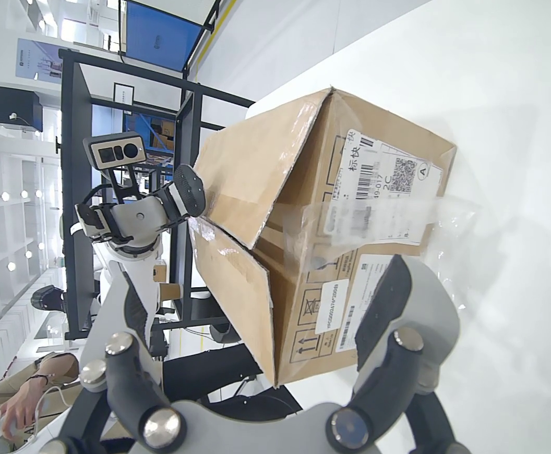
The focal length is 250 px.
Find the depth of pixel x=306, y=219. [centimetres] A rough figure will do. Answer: about 19 cm
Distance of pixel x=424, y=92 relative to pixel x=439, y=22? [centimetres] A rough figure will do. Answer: about 8 cm
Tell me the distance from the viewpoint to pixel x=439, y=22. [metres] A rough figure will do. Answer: about 0.27 m
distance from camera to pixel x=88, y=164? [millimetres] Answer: about 787 mm
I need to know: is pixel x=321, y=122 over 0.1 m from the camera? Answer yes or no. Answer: yes
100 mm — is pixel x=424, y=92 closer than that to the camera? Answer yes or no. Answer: no
